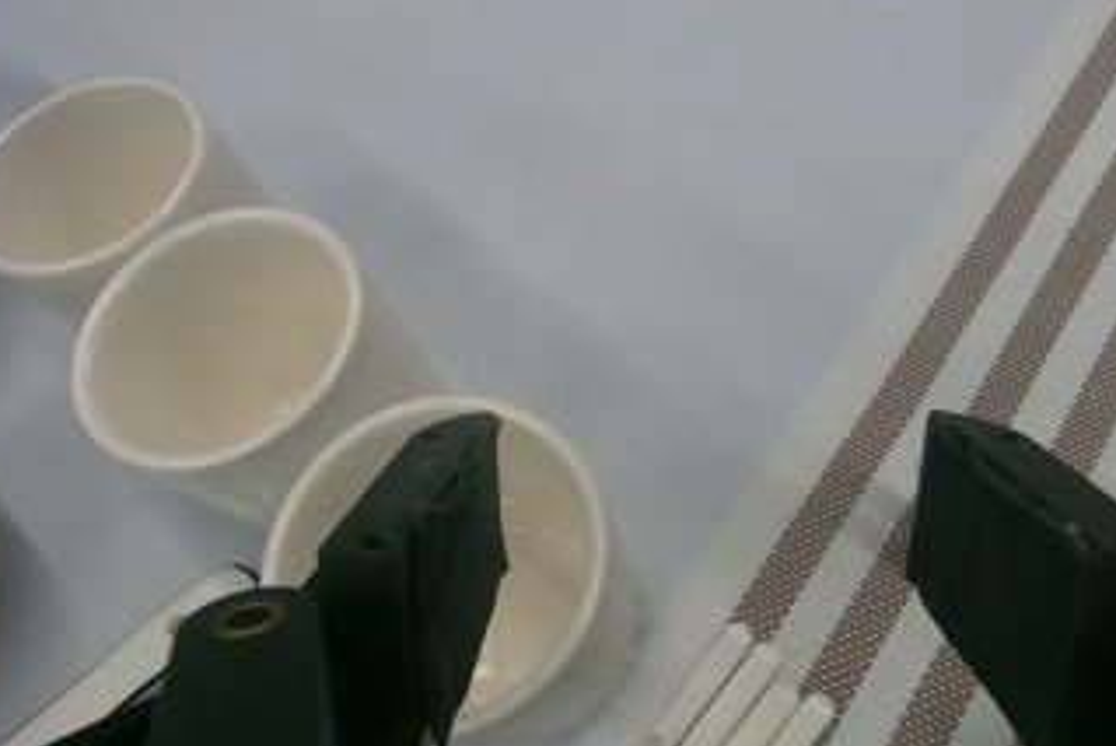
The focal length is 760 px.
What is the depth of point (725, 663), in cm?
17.9
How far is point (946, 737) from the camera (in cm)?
17.3
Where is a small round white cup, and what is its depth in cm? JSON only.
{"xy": [246, 348], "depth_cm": 19.5}
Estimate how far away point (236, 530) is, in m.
0.21
